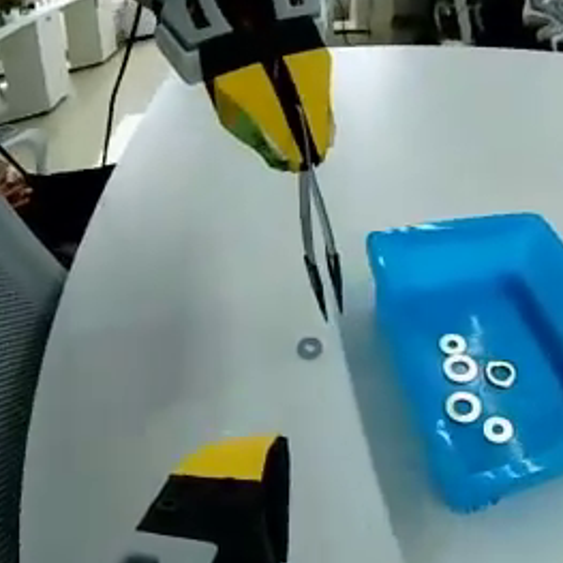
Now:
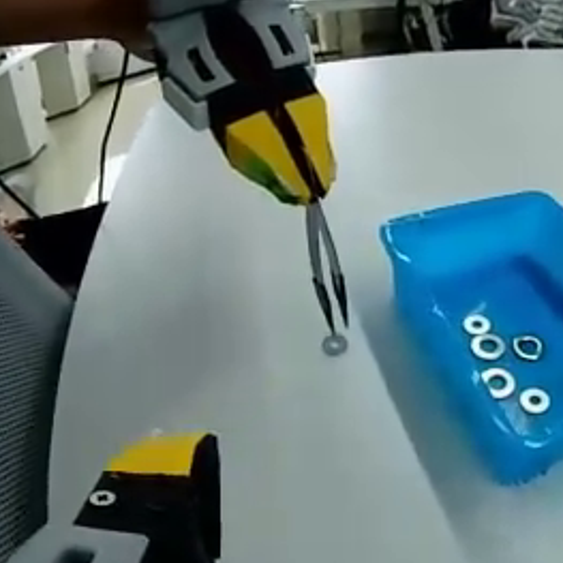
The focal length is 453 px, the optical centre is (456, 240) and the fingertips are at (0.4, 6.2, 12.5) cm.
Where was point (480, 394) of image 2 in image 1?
[444, 418]
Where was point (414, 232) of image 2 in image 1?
[401, 244]
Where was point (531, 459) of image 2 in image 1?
[485, 488]
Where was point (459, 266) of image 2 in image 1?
[443, 282]
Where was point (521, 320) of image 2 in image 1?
[498, 344]
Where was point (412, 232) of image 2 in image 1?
[398, 244]
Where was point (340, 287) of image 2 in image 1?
[335, 268]
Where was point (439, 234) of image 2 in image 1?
[427, 248]
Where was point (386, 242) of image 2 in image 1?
[371, 252]
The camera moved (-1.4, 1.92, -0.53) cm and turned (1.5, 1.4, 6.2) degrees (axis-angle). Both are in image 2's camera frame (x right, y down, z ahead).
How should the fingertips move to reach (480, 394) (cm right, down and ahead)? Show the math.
In image 1: (444, 418)
Lens distortion: too large to triangulate
Depth by eye ≈ 18.0 cm
Right of the camera ≈ 1.0 cm
Down from the camera ≈ 6.4 cm
From the fingertips = (right, down, depth) − fingertips = (1.0, 6.4, 18.0) − (0.4, 6.2, 12.5) = (0.6, 0.2, 5.5) cm
Between the fingers? no
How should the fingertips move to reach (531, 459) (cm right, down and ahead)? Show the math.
In image 1: (485, 488)
Lens distortion: too large to triangulate
Depth by eye ≈ 16.8 cm
Right of the camera ≈ 3.1 cm
Down from the camera ≈ 9.0 cm
From the fingertips = (right, down, depth) − fingertips = (3.1, 9.0, 16.8) − (0.4, 6.2, 12.5) = (2.7, 2.8, 4.3) cm
Between the fingers? no
